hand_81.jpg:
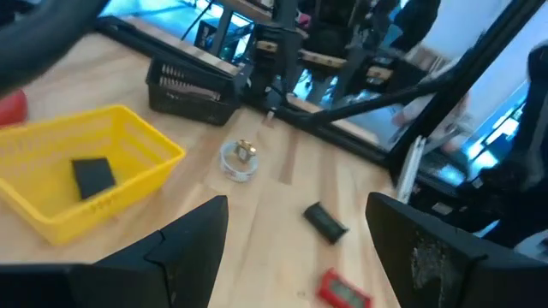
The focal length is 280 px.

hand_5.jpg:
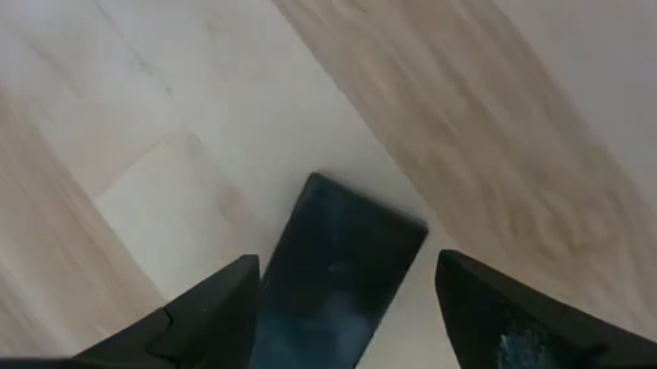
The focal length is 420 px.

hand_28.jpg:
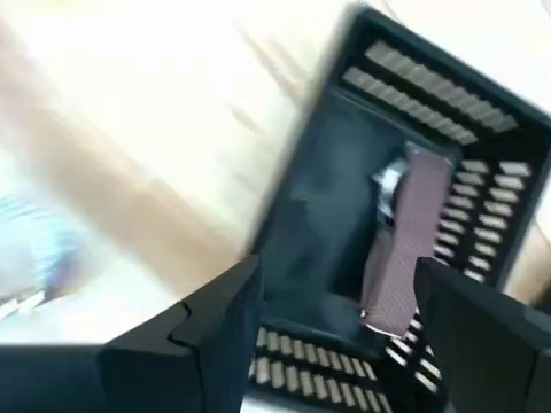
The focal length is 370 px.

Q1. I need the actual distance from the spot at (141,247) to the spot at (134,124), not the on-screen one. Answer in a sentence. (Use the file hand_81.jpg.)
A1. The actual distance between the spot at (141,247) and the spot at (134,124) is close to 31.7 centimeters.

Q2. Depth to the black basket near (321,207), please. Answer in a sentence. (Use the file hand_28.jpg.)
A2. Along the camera's viewing axis, the black basket near (321,207) is 19.4 centimeters out.

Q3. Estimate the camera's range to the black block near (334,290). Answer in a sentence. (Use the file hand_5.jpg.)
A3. The depth of the black block near (334,290) is 11.7 centimeters.

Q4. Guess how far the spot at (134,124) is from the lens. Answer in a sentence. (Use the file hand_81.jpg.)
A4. The spot at (134,124) sits 34.0 centimeters from the camera.

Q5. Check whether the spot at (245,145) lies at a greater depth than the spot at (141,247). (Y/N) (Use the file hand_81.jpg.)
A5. Y

